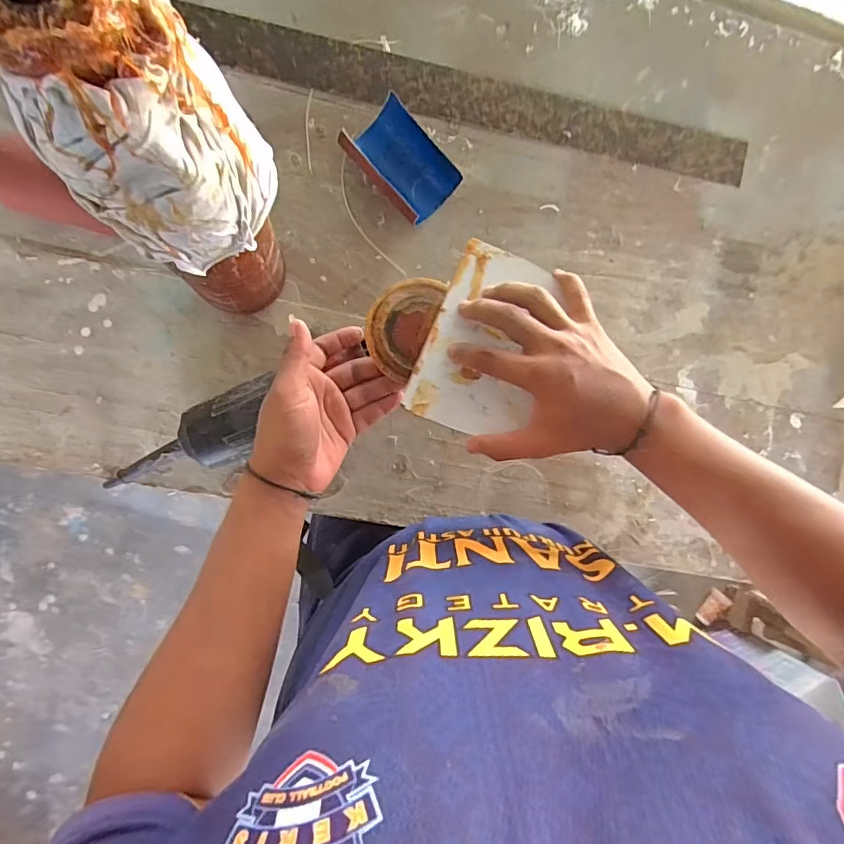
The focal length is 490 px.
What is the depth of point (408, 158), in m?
0.456
